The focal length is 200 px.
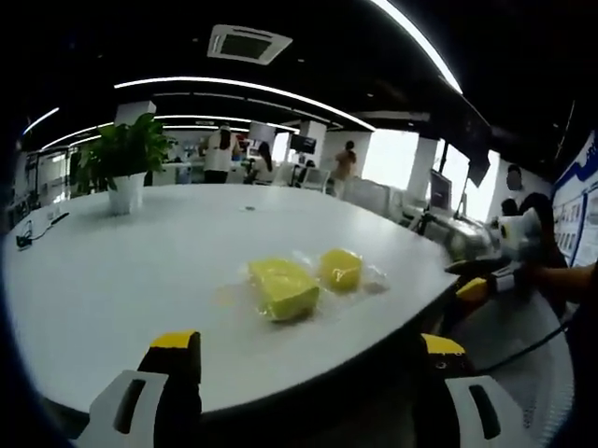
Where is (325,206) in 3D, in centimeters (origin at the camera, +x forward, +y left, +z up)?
(94.5, -7.9, 17.9)

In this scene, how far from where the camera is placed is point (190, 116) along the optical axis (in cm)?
424.2

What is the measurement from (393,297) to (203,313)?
0.313 metres

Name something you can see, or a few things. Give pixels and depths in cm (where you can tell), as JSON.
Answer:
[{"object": "smaller block", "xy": [341, 269], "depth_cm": 32.2}, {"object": "white table", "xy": [140, 271], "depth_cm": 24.0}, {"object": "potted plant", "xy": [126, 163]}, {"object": "larger block", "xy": [283, 287], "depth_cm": 23.9}]

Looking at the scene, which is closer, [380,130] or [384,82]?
[384,82]

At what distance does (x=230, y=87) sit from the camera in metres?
3.236

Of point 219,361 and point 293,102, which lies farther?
point 293,102

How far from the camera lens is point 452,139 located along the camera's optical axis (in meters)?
0.701

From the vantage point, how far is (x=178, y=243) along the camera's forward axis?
35.4cm

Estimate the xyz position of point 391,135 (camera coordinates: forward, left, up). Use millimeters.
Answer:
(4514, -2241, 2965)

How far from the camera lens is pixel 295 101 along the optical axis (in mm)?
4187

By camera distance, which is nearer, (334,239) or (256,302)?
(256,302)

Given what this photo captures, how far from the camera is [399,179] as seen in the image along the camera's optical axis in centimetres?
454.2

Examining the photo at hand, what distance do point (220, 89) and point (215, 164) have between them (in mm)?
2924

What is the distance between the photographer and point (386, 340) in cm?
23.6

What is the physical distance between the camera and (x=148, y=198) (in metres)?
0.602

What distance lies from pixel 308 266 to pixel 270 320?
0.538ft

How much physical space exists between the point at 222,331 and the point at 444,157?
4.171ft
